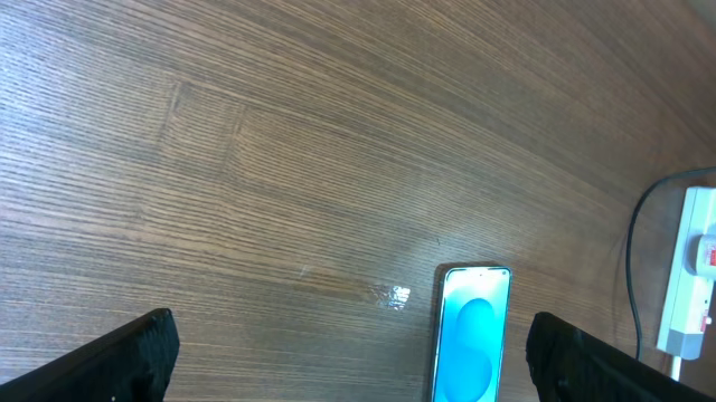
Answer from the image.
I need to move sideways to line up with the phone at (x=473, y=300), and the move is 9.5 centimetres right.
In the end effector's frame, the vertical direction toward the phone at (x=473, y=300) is down.
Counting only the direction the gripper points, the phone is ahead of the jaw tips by 16.1 centimetres.
